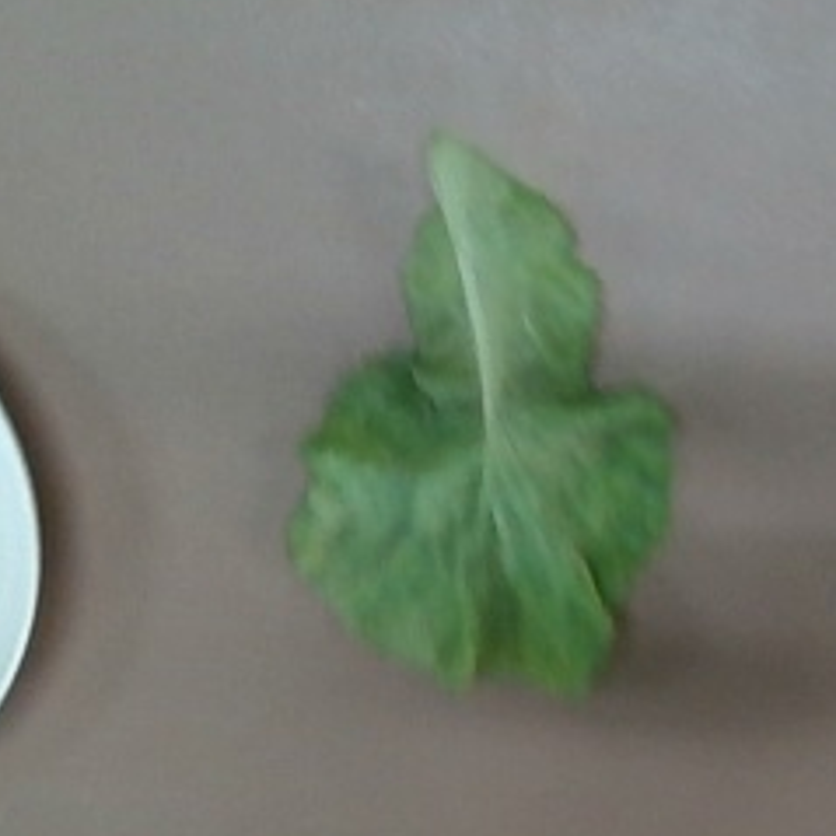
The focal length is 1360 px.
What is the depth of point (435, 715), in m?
0.456
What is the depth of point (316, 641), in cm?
45.2
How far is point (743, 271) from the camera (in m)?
0.417
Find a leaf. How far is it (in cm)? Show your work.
Location: (480, 519)
Edges: (409, 663), (579, 264)
Span in pixels = sqrt((579 - 409)^2 + (663 - 264)^2) = 434 px
True span ≈ 14.0 cm
Distance = focal length * true span / span in pixels = 1360 * 14.0 / 434 = 43.9 cm
